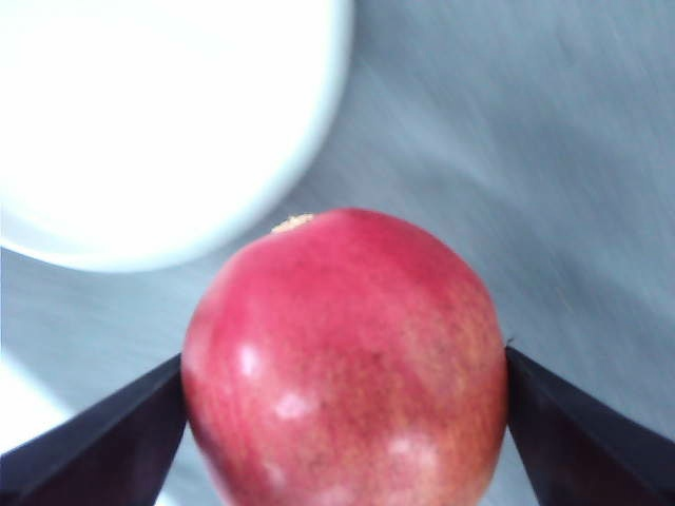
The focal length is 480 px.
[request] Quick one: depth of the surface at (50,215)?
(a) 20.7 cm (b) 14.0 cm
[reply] (a)
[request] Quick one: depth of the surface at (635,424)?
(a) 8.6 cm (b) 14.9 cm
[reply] (a)
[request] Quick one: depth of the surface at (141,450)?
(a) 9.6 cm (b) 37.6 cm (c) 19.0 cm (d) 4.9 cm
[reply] (a)
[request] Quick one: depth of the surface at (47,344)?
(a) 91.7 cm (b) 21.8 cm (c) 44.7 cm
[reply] (b)
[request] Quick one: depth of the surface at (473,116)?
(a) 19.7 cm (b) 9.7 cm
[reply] (a)
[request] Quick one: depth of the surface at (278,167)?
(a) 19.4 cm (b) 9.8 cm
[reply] (a)
